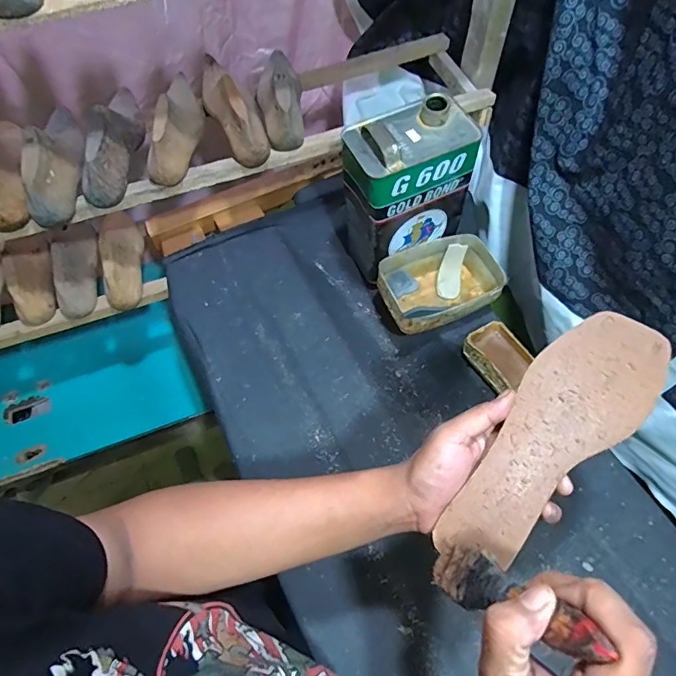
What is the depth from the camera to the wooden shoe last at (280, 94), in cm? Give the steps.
Opposite edges: (276, 50), (282, 151)
True span parallel to the image plane ~ 15.5 cm
Apparent span = sqrt((282 - 276)**2 + (151 - 50)**2) = 101 px
Focal length ~ 450 px
Distance = focal length * true span / apparent span = 450 * 15.5 / 101 = 69.1 cm
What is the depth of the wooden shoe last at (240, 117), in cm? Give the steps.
Opposite edges: (204, 56), (267, 160)
True span parallel to the image plane ~ 18.7 cm
Apparent span = sqrt((267 - 204)**2 + (160 - 56)**2) = 122 px
Distance = focal length * true span / apparent span = 450 * 18.7 / 122 = 69.0 cm
